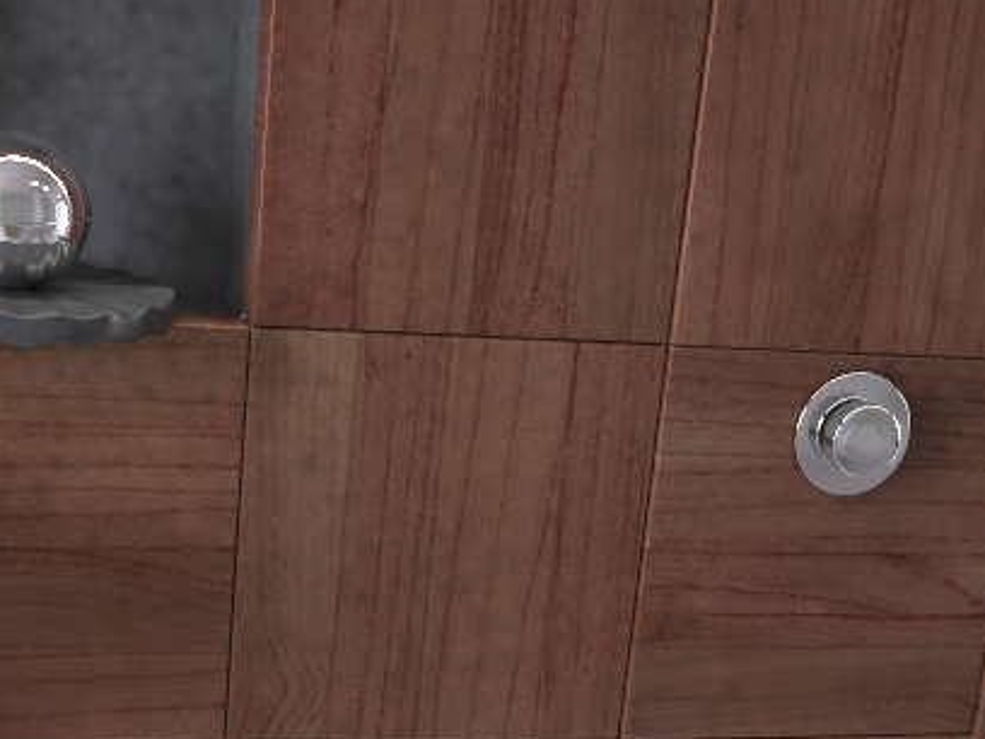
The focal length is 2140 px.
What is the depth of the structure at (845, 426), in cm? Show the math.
Edges: (852, 372), (852, 495)
Real size: about 9.5 cm
Size in the image = 495 - 372 = 123 px
Distance from the camera = focal length * real size / size in the image = 2140 * 9.5 / 123 = 165.3 cm
